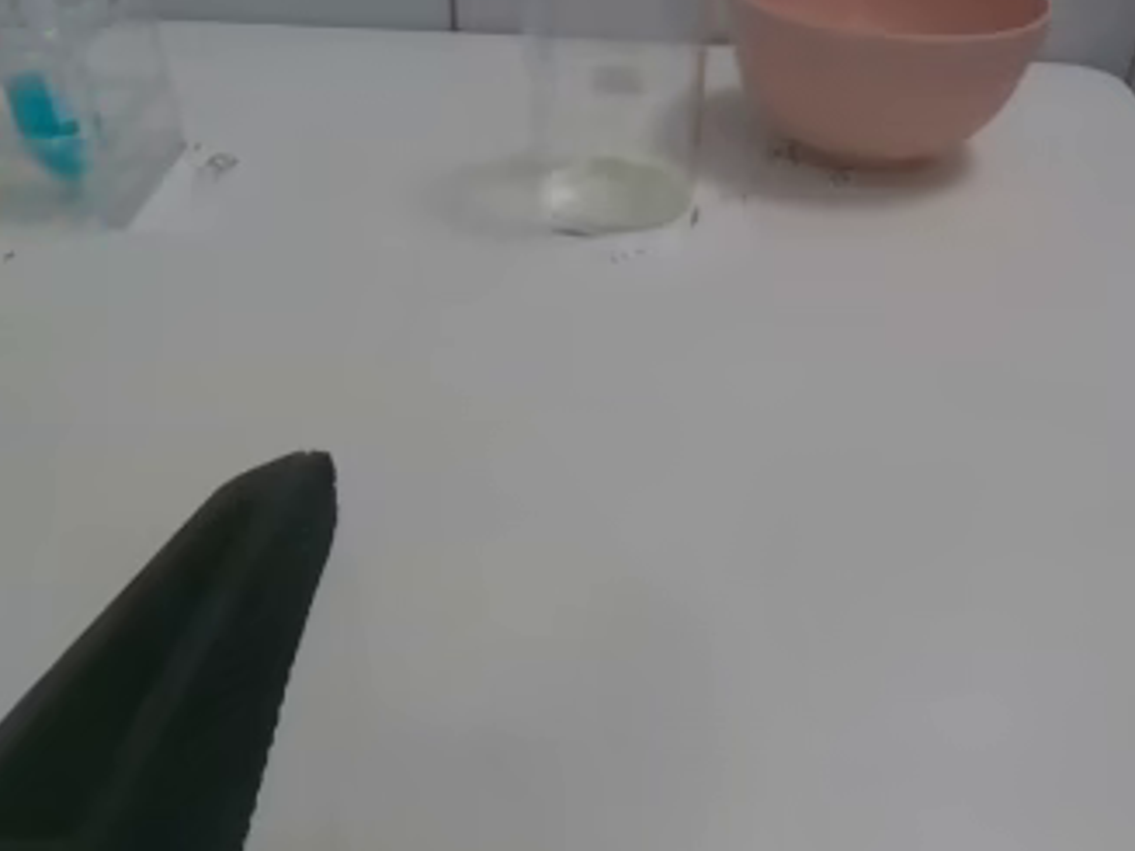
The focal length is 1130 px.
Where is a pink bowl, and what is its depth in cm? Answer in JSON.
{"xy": [866, 88], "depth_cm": 47.2}
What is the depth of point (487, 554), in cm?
32.5
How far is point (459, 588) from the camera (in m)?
0.314
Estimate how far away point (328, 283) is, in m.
0.432
